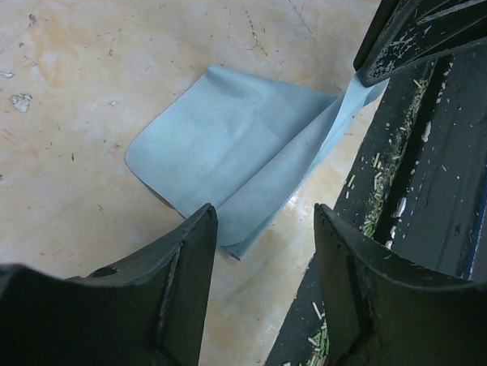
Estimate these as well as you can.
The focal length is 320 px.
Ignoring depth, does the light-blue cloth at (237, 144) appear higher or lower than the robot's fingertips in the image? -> higher
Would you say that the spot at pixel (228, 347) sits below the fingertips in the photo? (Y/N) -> Y
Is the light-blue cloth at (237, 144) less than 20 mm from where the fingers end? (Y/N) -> N
